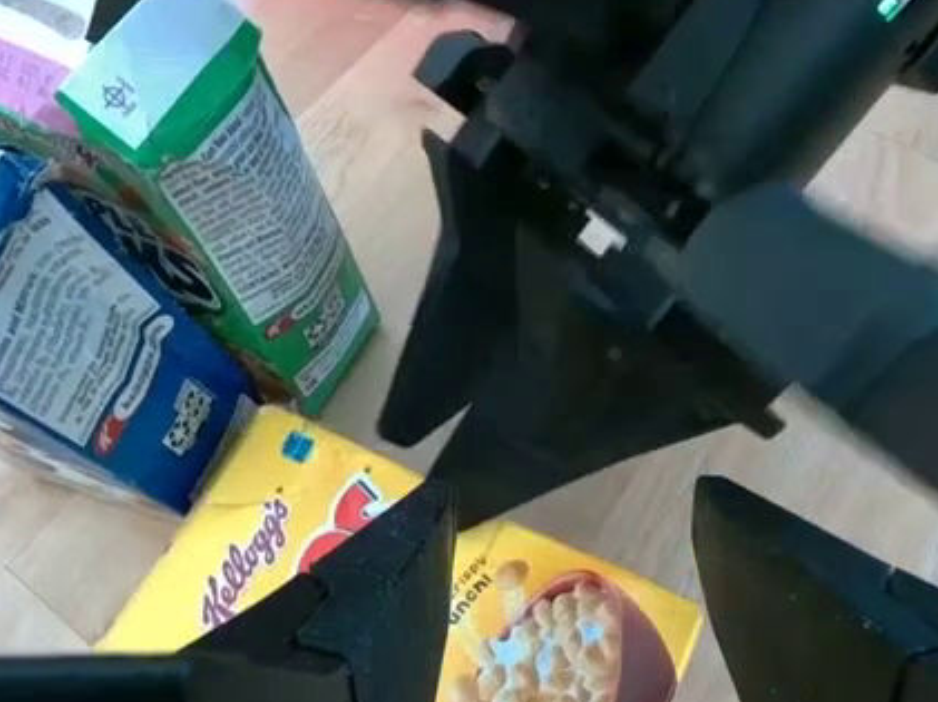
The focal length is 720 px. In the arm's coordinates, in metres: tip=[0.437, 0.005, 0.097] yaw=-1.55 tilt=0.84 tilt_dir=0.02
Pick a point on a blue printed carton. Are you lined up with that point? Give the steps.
Blue printed carton: at (30, 324)
Spot straight below the gripper: (550, 584)
Error right in the picture ≈ -0.099 m
Error up in the picture ≈ 0.037 m
Picture right, in the arm's axes = (cos(yaw), sin(yaw)) = (cos(-1.55), sin(-1.55)) = (0.021, -1.000)
Picture up, in the arm's axes = (-sin(yaw), cos(yaw)) = (1.000, 0.021)
Move = error right × picture right + error up × picture up = -0.099 × (0.021, -1.000) + 0.037 × (1.000, 0.021) = (0.035, 0.100) m
New position = tip + move = (0.437, 0.005) + (0.035, 0.100) = (0.472, 0.105) m
Length of the move = √(0.035² + 0.100²) = 0.106 m
Lined up (within 0.02 m)? 0.106 ≥ 0.02, so no
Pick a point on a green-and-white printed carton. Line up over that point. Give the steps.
Green-and-white printed carton: at (230, 192)
Spot straight below the gripper: (550, 584)
Error right in the picture ≈ -0.068 m
Error up in the picture ≈ 0.070 m
Picture right, in the arm's axes = (cos(yaw), sin(yaw)) = (cos(-1.55), sin(-1.55)) = (0.021, -1.000)
Picture up, in the arm's axes = (-sin(yaw), cos(yaw)) = (1.000, 0.021)
Move = error right × picture right + error up × picture up = -0.068 × (0.021, -1.000) + 0.070 × (1.000, 0.021) = (0.069, 0.069) m
New position = tip + move = (0.437, 0.005) + (0.069, 0.069) = (0.506, 0.074) m
Length of the move = √(0.069² + 0.069²) = 0.098 m
Lined up before moving (within 0.02 m)? 0.098 ≥ 0.02, so no
